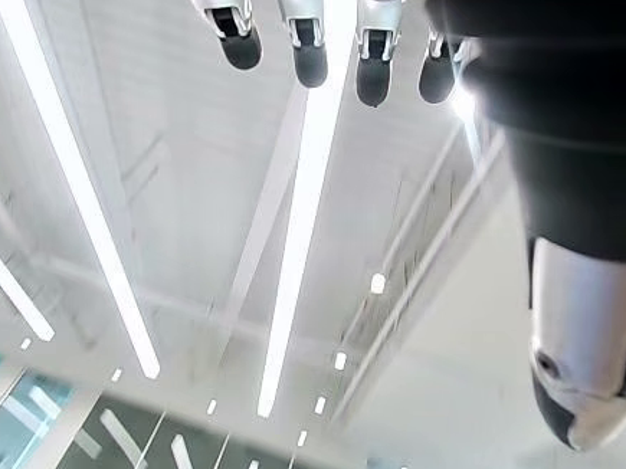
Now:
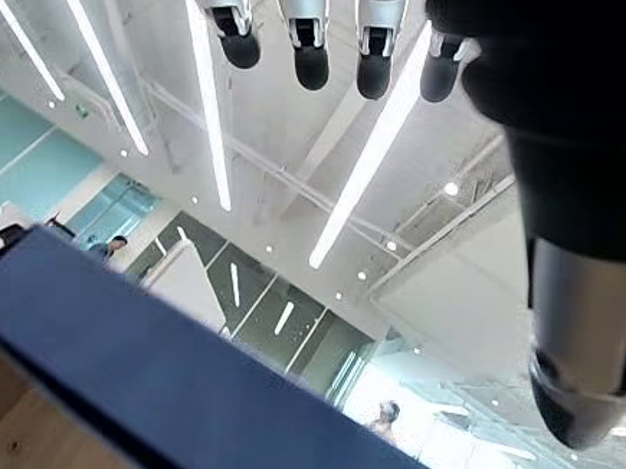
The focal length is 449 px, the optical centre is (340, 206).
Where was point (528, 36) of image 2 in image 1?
on the gripper
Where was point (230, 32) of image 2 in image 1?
on the gripper
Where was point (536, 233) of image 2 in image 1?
on the gripper
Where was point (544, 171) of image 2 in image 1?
on the gripper
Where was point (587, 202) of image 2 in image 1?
on the gripper
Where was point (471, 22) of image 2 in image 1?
on the gripper
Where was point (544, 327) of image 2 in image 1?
on the gripper
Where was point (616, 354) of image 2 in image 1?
on the gripper
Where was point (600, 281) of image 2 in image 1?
on the gripper
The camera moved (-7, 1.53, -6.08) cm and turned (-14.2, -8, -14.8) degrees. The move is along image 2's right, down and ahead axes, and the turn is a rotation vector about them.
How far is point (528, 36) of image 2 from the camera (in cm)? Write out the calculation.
In image 1: it moves with the camera, so can't triangulate
Depth by eye ≈ 5.1 cm
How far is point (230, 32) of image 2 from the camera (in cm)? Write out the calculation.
In image 1: it moves with the camera, so can't triangulate
Depth by eye ≈ 16.0 cm
